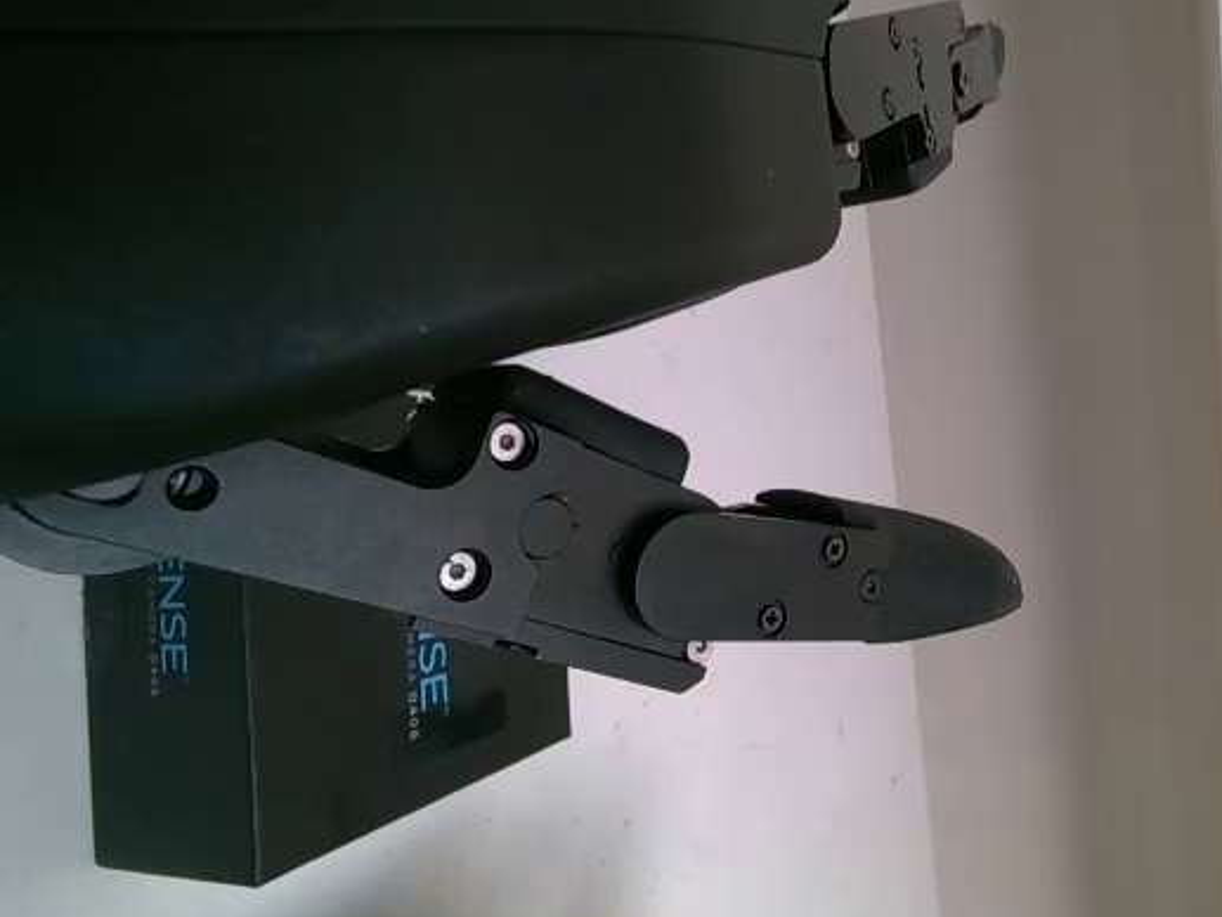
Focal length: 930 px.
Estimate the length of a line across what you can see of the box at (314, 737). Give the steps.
True span ≈ 7.1 cm
Edge pixels: (90, 708), (512, 764)
Span in the image = √((512 − 90)² + (764 − 708)²) = 426 px
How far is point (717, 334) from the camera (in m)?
0.33
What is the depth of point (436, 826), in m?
0.20
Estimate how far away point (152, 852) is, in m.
0.14
